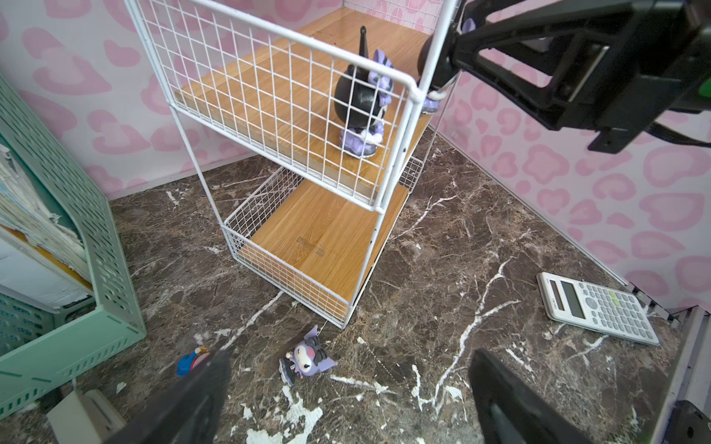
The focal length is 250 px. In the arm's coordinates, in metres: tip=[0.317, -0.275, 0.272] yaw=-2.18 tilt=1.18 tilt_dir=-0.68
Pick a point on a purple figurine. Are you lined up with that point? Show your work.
Purple figurine: at (304, 361)
Spot straight below the gripper: (310, 420)
Gap right in the picture: about -0.013 m
Gap up in the picture: about 0.050 m
Picture right, in the arm's axes = (cos(yaw), sin(yaw)) = (cos(-2.18), sin(-2.18)) = (-0.572, -0.820)
Picture up, in the arm's axes = (-sin(yaw), cos(yaw)) = (0.820, -0.572)
Move = gap right * picture right + gap up * picture up = -0.013 * (-0.572, -0.820) + 0.050 * (0.820, -0.572) = (0.048, -0.018) m
Goal = tip + move = (0.317, -0.275) + (0.048, -0.018) = (0.365, -0.293) m
Length of the move = sqrt(0.048^2 + (-0.018)^2) = 0.051 m
Lined up (within 0.02 m)? 0.051 >= 0.02, so no
